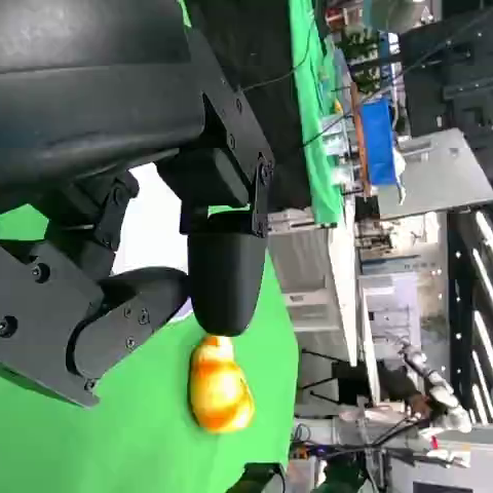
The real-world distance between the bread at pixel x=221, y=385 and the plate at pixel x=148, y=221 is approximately 17.0 centimetres.
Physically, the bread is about 9.0 centimetres in length.
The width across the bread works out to 5.9 centimetres.
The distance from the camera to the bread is 38.5 centimetres.
